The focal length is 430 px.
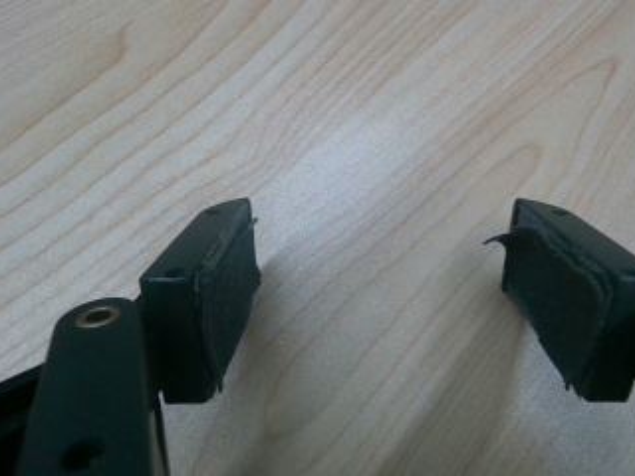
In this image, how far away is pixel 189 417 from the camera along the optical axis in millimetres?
94

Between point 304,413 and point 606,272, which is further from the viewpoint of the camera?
point 304,413

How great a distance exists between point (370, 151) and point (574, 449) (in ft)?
0.287

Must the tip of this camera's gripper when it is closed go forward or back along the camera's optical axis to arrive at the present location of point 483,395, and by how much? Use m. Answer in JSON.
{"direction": "back", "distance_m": 0.019}

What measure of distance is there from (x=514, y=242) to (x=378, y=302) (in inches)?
1.34

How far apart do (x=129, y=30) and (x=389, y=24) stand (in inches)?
3.49

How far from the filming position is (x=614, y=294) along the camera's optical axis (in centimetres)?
6.0

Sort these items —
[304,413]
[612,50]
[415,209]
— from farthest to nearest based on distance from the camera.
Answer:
[612,50]
[415,209]
[304,413]

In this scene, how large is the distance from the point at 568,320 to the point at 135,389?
67 millimetres

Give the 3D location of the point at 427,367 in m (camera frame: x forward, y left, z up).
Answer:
(0.095, -0.025, -0.029)

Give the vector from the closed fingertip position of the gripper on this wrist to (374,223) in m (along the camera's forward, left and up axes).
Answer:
(0.002, 0.004, 0.006)

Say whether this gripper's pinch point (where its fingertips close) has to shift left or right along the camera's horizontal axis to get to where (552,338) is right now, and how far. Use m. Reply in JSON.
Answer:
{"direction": "right", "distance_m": 0.025}

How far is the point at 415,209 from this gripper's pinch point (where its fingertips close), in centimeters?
1.3

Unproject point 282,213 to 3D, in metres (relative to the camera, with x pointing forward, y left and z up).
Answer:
(0.115, 0.009, 0.007)

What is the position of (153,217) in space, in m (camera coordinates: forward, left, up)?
(0.118, 0.043, 0.005)

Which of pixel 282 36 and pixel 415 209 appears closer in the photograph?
pixel 415 209

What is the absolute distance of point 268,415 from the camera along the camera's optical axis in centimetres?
9.3

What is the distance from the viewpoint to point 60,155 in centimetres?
12.9

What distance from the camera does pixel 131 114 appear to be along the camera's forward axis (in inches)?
5.28

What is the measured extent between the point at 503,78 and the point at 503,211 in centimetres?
4.9

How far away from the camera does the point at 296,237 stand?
0.368 ft

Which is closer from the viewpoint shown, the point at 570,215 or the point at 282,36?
the point at 570,215

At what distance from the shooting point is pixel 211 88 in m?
0.137

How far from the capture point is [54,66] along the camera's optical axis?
0.146m

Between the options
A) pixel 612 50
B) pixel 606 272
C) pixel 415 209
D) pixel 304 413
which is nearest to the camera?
pixel 606 272

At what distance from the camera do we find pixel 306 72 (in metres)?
0.138

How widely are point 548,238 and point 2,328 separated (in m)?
0.122
